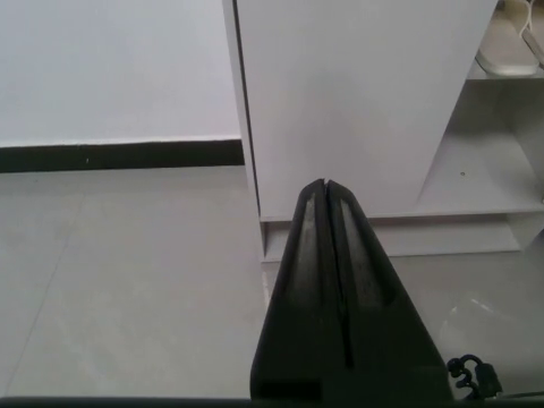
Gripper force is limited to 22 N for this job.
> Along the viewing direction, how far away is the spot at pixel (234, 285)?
0.730 m
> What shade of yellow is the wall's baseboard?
It's black, not yellow
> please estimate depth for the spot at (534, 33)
0.521 m
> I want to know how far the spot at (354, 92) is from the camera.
0.442 m
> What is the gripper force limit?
22 N
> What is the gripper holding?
Nothing
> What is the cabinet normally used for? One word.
Storage
